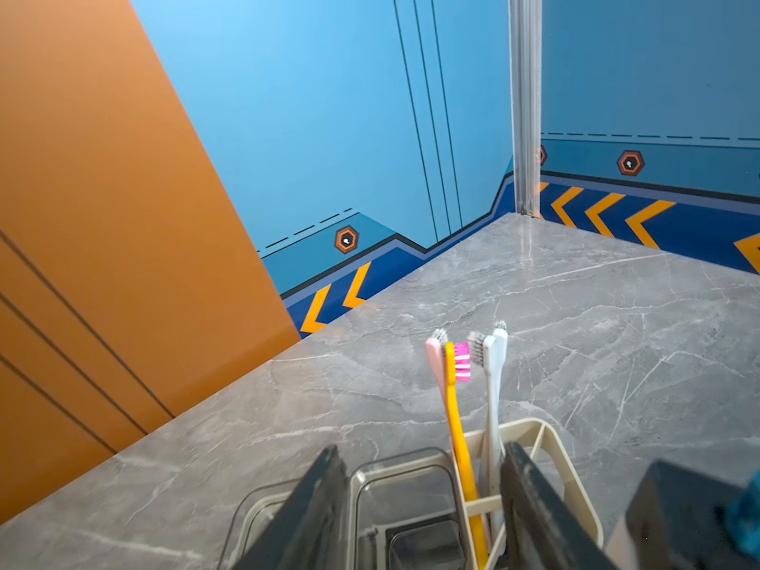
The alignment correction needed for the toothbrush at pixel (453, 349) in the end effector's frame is 0.7 inches right and 1.3 inches down.
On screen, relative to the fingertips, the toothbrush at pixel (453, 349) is higher.
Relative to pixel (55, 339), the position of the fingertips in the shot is lower.
